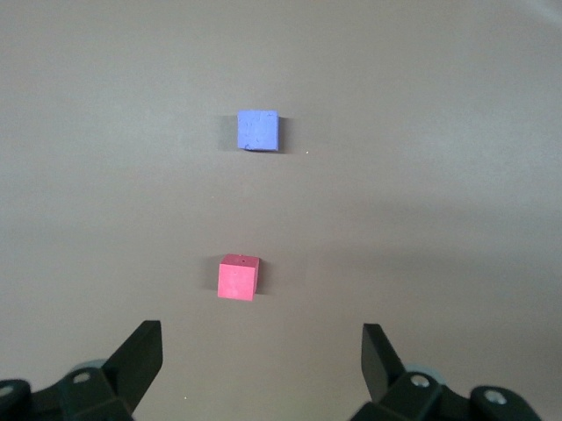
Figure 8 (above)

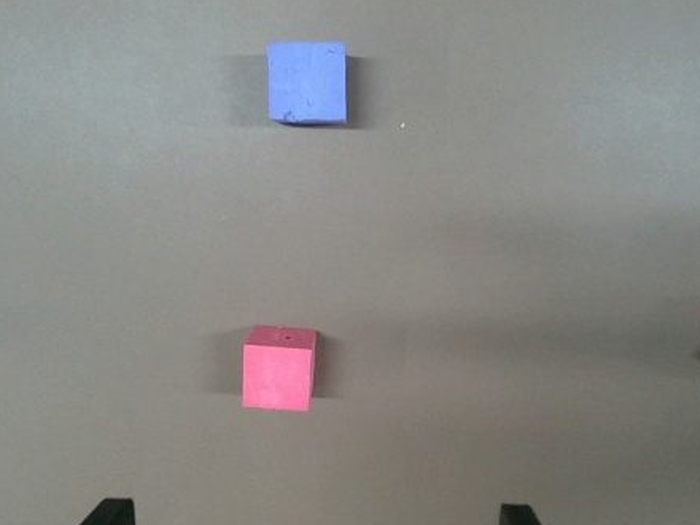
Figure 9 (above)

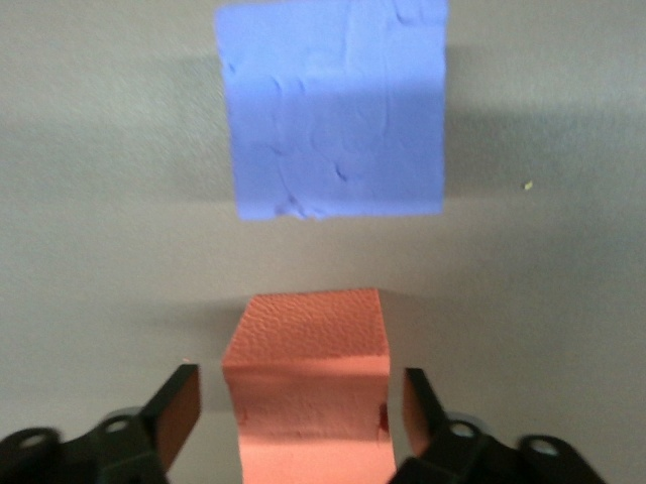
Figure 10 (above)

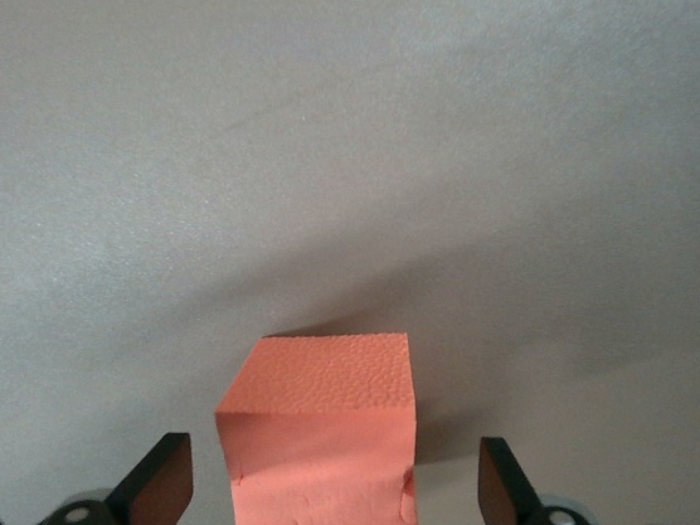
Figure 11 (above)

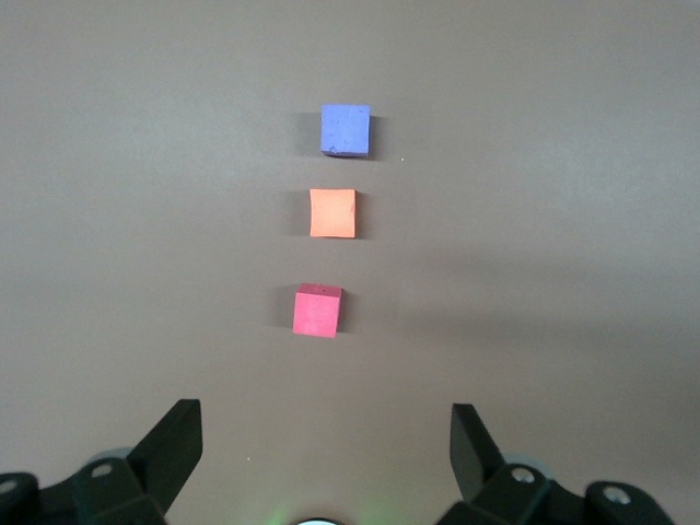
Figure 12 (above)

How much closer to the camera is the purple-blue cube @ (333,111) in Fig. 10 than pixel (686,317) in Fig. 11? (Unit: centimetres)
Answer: 7.4
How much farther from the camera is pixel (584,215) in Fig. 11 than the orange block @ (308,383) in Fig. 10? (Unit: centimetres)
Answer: 4.1
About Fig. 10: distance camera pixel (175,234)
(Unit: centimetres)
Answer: 18.0
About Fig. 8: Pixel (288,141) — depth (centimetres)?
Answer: 58.6
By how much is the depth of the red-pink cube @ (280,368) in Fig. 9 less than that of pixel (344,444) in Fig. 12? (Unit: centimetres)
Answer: 13.7
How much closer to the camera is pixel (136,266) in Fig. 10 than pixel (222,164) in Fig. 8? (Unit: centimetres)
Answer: 41.0
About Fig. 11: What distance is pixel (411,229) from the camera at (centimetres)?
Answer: 18.0
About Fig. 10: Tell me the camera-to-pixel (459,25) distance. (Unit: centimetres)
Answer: 15.1
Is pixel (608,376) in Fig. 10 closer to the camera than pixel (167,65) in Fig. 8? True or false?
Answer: true
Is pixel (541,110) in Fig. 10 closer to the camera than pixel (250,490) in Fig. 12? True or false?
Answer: true
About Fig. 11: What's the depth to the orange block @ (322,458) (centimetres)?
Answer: 13.7
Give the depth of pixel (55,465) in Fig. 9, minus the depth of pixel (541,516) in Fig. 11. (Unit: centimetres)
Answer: 51.5
